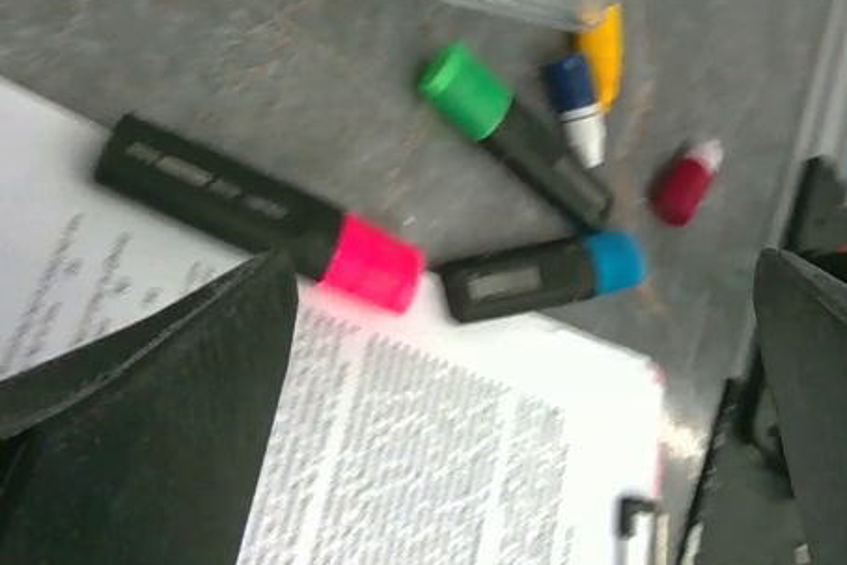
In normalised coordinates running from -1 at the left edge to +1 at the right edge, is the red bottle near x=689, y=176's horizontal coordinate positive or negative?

positive

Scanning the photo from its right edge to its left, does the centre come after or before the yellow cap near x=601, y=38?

after

